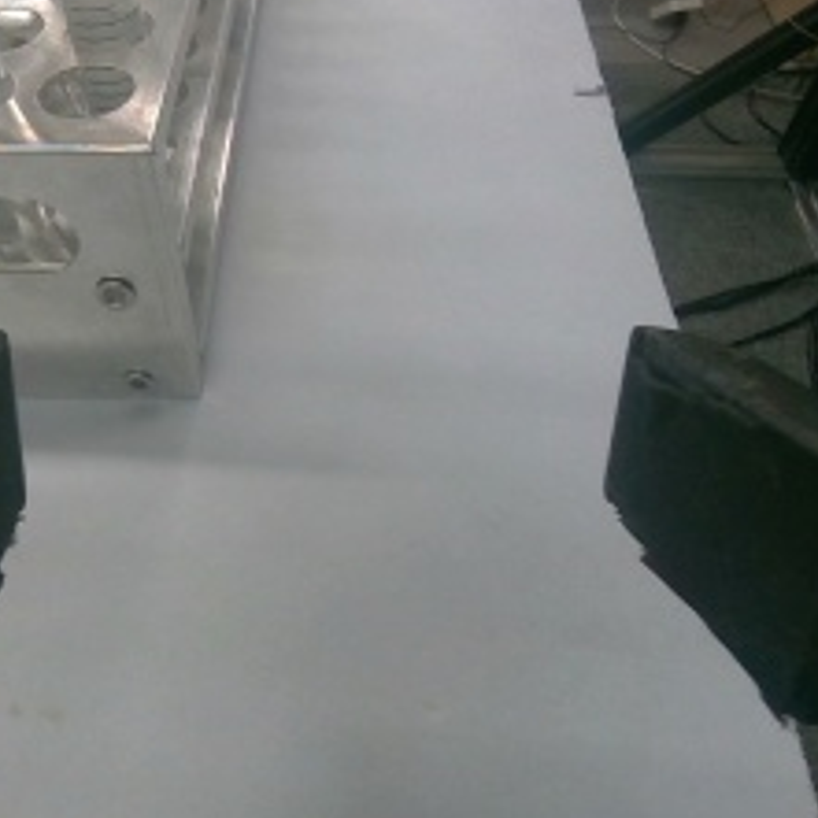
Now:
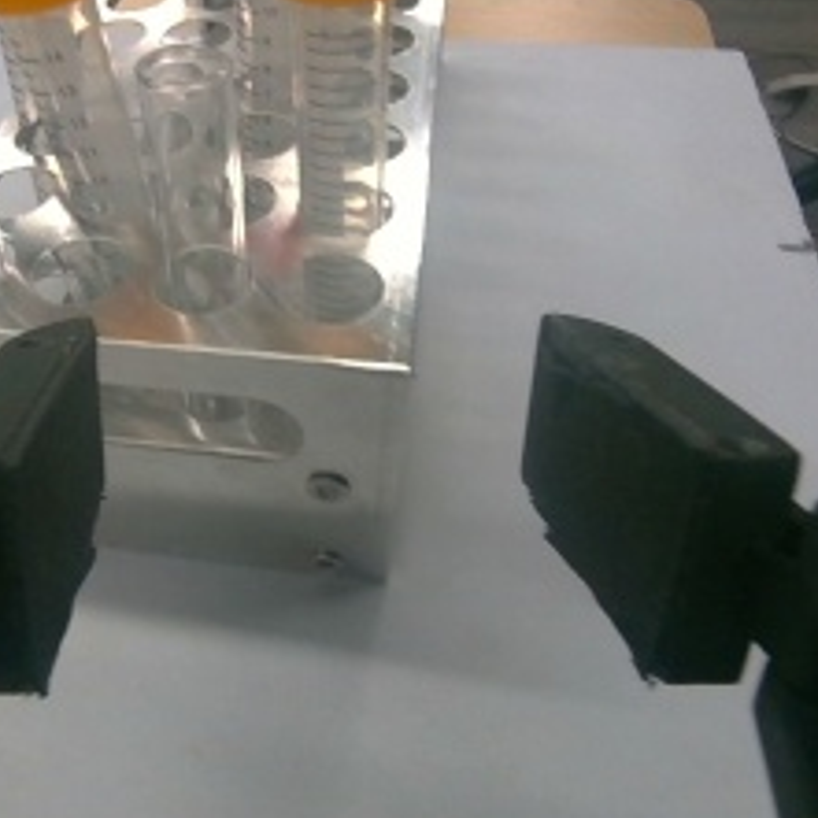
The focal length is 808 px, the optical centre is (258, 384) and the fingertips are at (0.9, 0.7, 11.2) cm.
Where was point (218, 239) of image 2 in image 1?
out of view
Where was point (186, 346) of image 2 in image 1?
out of view
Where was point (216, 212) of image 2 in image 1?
out of view
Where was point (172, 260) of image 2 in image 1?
out of view
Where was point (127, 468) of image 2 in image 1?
out of view
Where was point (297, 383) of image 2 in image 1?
[56, 175]
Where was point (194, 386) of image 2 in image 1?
out of view
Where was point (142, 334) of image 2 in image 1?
out of view
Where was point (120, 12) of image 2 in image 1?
out of view
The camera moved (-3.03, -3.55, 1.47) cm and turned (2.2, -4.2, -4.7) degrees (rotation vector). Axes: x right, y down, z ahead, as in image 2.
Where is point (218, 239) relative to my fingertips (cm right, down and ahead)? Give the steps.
Match in image 1: out of view, so can't triangulate
Estimated depth ≈ 15.6 cm
Right of the camera = (x - centre x) · depth / focal length = (218 - 258) · 15.6 / 808 = -0.8 cm
Down from the camera = (y - centre y) · depth / focal length = (239 - 384) · 15.6 / 808 = -2.8 cm
Offset = (right, down, depth) - fingertips = (-0.8, -2.8, 15.6) - (0.9, 0.7, 11.2) = (-1.7, -3.5, 4.4) cm
Between the fingers? no
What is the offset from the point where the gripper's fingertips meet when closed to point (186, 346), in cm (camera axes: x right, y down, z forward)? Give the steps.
Match in image 1: out of view, so can't triangulate
Estimated depth ≈ 13.9 cm
Right of the camera = (x - centre x) · depth / focal length = (186 - 258) · 13.9 / 808 = -1.2 cm
Down from the camera = (y - centre y) · depth / focal length = (346 - 384) · 13.9 / 808 = -0.7 cm
Offset = (right, down, depth) - fingertips = (-1.2, -0.7, 13.9) - (0.9, 0.7, 11.2) = (-2.1, -1.4, 2.7) cm
Between the fingers? no
